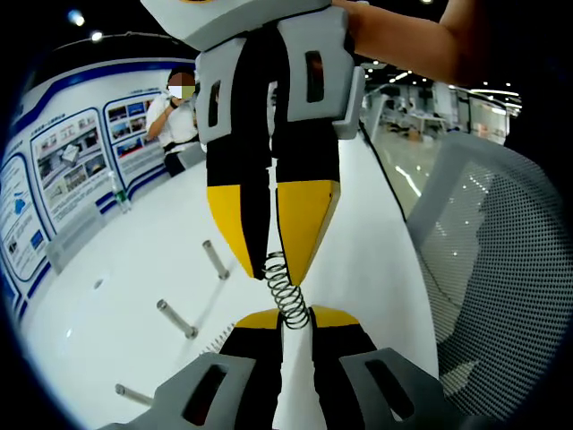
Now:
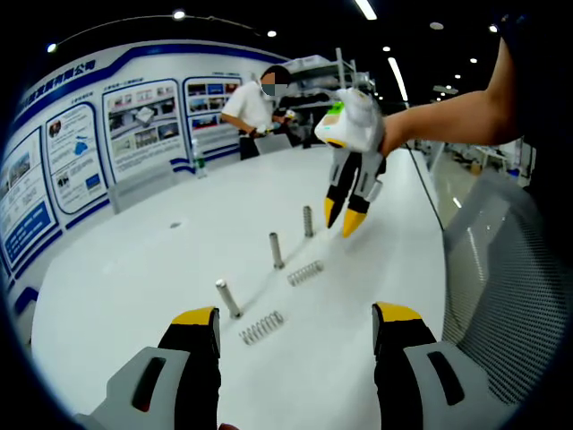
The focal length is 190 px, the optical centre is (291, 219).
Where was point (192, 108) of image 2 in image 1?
[115, 135]
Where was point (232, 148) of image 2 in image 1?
[160, 168]
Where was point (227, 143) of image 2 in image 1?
[155, 164]
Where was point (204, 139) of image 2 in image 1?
[132, 165]
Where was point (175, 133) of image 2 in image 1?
[103, 165]
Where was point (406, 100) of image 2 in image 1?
hidden
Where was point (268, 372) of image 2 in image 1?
out of view
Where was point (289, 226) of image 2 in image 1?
[201, 265]
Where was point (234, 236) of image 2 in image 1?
[145, 293]
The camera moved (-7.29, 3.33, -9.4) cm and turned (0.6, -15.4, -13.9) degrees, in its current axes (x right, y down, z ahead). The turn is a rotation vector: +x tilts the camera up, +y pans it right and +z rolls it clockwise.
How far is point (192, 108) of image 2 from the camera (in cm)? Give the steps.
Match in image 1: (115, 135)
Lens distortion: too large to triangulate
Depth ≈ 176.3 cm
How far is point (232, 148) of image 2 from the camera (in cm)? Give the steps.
Match in image 1: (160, 168)
Lens distortion: too large to triangulate
Depth ≈ 240.0 cm
